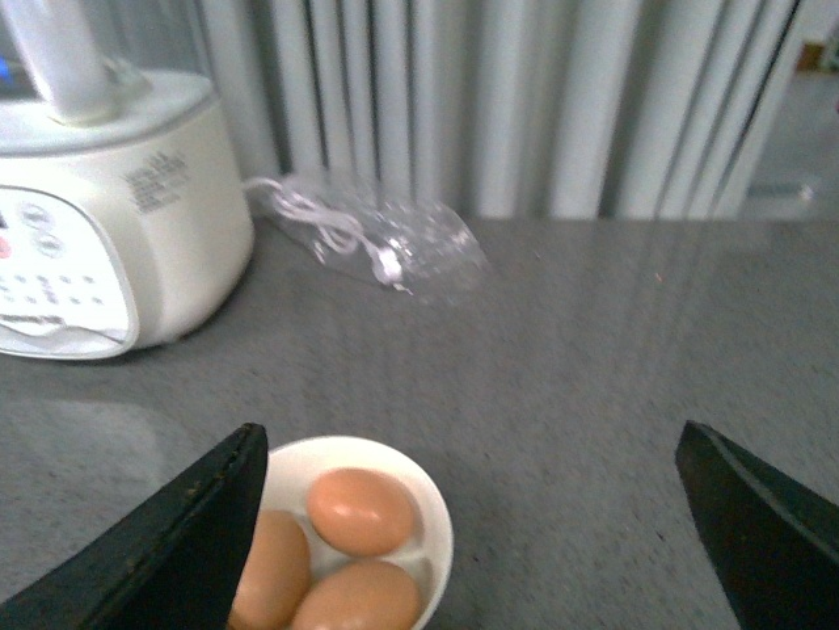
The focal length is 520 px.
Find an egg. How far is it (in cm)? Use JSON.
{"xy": [371, 593], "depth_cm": 22.1}
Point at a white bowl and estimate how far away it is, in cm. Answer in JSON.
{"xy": [298, 462], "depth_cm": 27.8}
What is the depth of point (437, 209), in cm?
50.2
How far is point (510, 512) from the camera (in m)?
0.302
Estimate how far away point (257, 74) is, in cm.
52.6
